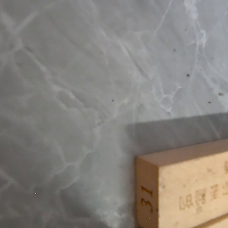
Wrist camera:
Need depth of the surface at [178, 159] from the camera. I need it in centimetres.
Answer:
8.6 centimetres
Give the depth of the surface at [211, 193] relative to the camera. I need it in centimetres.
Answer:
9.1 centimetres
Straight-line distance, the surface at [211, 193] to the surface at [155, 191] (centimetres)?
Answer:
2.5 centimetres
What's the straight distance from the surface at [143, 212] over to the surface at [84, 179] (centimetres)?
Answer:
2.5 centimetres
